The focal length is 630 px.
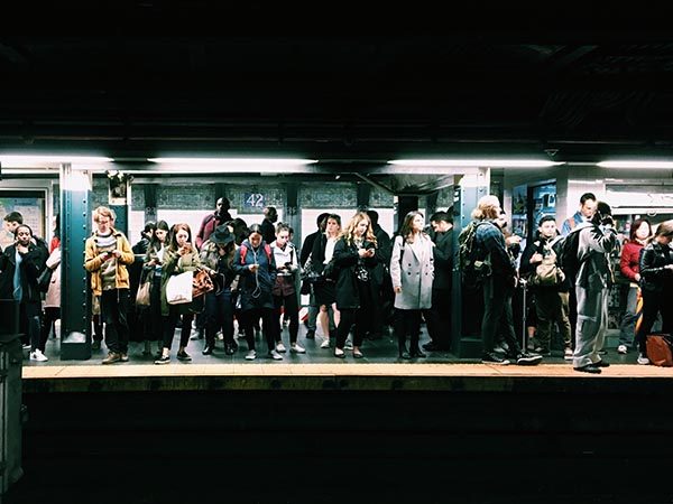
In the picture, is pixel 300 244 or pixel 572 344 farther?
pixel 300 244

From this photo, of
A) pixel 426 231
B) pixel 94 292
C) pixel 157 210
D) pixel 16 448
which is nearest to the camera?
pixel 16 448

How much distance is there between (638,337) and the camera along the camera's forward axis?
8609mm

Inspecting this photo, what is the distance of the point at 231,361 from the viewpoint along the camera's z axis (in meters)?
7.72

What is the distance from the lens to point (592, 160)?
8.06 metres

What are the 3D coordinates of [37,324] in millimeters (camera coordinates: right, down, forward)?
(-3762, 910, 7941)

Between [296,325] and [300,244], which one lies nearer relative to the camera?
[296,325]

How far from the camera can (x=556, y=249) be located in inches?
304

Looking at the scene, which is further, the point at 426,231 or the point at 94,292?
the point at 426,231

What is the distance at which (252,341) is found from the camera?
7980 mm

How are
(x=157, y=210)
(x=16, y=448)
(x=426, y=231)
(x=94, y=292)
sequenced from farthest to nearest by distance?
(x=157, y=210), (x=426, y=231), (x=94, y=292), (x=16, y=448)

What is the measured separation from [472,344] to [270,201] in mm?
6668

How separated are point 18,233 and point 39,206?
3060 mm

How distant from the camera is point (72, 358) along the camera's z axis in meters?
7.90

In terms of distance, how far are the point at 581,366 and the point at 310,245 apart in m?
4.22

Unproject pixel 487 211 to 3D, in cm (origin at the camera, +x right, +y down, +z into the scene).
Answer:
(181, -49, 756)

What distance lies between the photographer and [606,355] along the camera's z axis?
8398 millimetres

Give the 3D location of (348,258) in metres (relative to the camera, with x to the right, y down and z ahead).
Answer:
(0.15, 0.08, 7.80)

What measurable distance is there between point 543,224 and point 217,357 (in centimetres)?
453

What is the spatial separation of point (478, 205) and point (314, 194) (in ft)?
21.2

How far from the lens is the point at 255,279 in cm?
784

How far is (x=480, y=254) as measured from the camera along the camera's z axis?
24.8ft

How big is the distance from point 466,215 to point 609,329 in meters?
3.51
